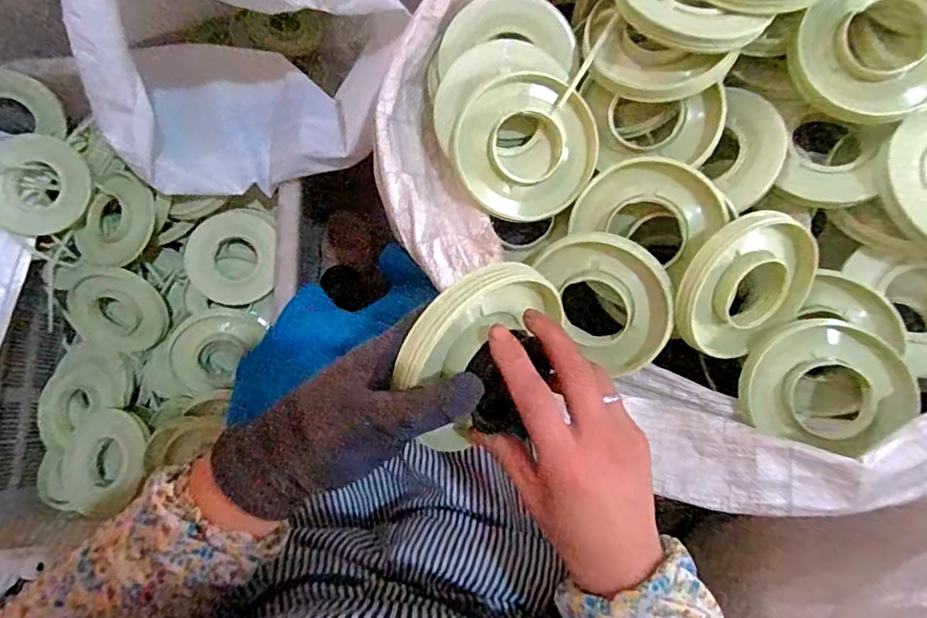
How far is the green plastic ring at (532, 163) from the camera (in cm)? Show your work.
Edge pixels: (523, 71), (523, 222)
Real size ≈ 14.0 cm
Size in pixels = 222 − 71 = 151 px
Focal length ≈ 530 px
Distance from the camera = focal length × real size ÷ size in pixels = 530 × 14.0 ÷ 151 = 49.1 cm
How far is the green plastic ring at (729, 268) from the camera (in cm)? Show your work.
Edge pixels: (743, 215), (742, 356)
Real size ≈ 12.3 cm
Size in pixels = √((743 − 742)² + (356 − 215)²) = 141 px
Distance from the camera = focal length × real size ÷ size in pixels = 530 × 12.3 ÷ 141 = 46.2 cm
